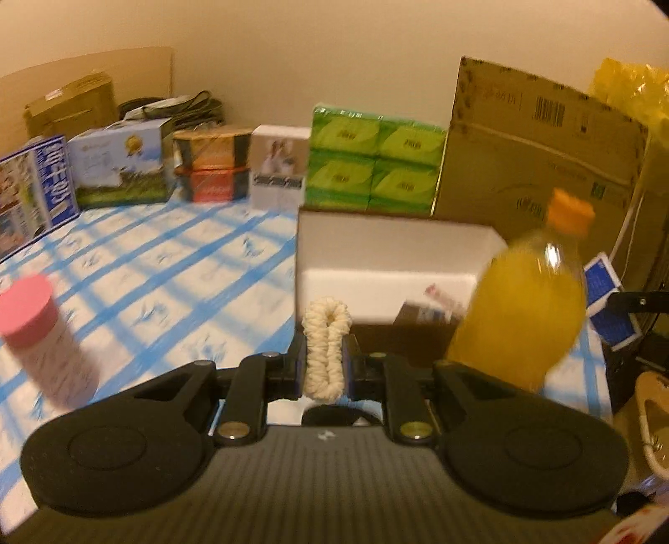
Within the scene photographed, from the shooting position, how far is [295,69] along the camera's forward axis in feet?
3.672

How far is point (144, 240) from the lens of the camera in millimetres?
550

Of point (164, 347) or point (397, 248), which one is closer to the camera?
point (164, 347)

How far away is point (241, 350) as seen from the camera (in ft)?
1.204

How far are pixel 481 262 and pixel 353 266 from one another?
0.239 meters

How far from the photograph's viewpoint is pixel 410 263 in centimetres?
52.9

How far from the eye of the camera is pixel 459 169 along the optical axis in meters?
0.537

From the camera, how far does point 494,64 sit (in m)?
0.403

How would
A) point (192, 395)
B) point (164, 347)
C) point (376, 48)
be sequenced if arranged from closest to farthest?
point (192, 395)
point (164, 347)
point (376, 48)

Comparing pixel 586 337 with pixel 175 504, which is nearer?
pixel 175 504

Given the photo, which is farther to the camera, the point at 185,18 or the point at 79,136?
the point at 185,18

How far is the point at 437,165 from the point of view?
568 mm

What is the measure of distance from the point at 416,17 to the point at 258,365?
47.12 inches

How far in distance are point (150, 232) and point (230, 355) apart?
1.244 ft

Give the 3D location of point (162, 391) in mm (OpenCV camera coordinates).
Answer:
(-48, 37, 77)

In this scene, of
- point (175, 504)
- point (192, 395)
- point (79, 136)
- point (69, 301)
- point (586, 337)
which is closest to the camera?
point (175, 504)

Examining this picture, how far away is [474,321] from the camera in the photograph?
18.4 cm

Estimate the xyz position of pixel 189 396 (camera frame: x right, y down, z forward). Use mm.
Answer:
(-36, 36, 73)

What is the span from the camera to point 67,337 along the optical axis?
23.7 centimetres

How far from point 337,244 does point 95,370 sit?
1.322 ft

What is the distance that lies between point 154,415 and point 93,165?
2.677 ft

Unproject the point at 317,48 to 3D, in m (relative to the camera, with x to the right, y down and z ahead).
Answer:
(-0.029, -0.863, 1.033)

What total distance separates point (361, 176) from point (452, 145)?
0.626 ft
